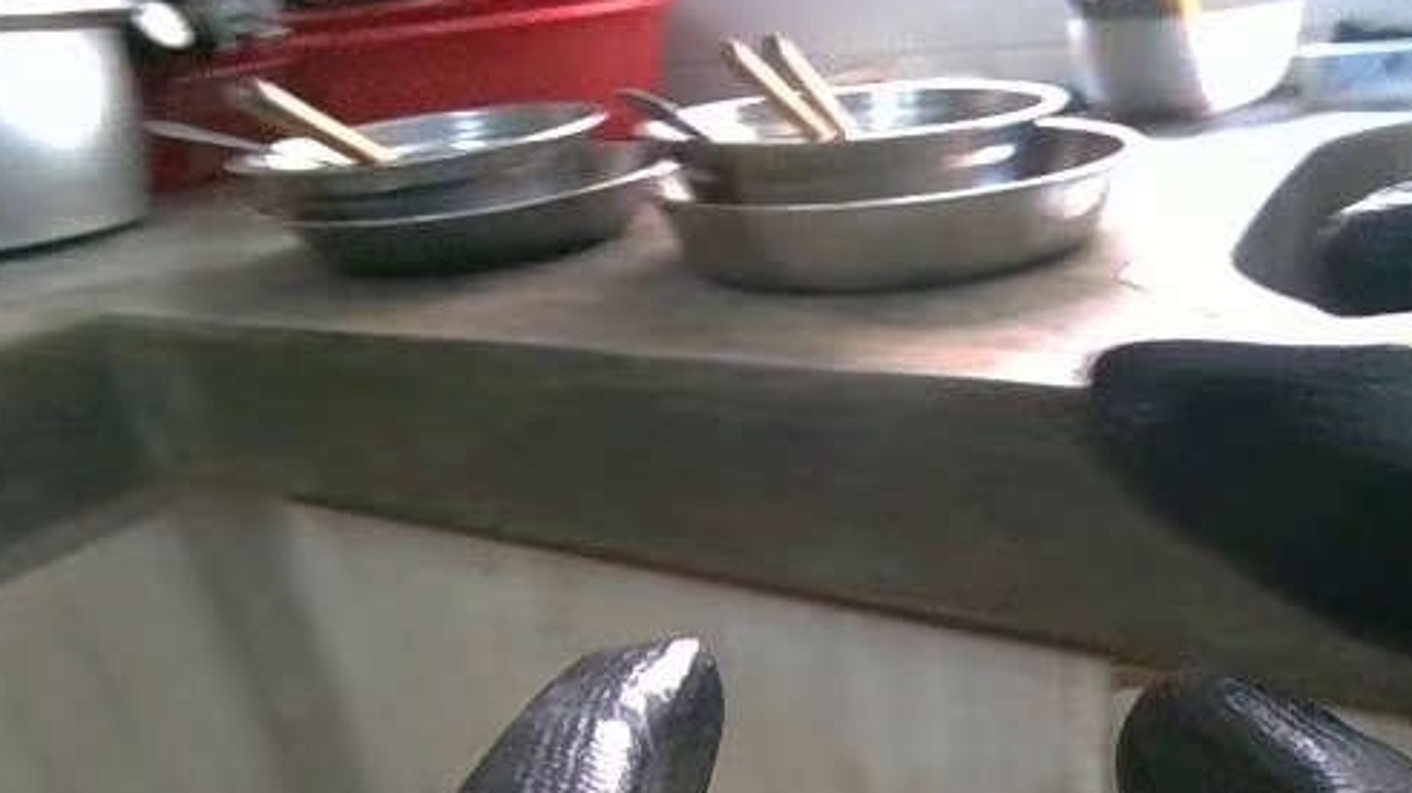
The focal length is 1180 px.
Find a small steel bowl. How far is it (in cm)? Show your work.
Pixel: (467, 159)
Edges: (253, 181), (587, 142)
Size in pixels = √((587 - 253)² + (181 - 142)²) = 336 px
Real size ≈ 13.5 cm
Depth = focal length · real size / size in pixels = 1180 · 13.5 / 336 = 47.4 cm
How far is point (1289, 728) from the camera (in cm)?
8.2
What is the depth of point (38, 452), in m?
0.47
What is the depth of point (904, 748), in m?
0.41
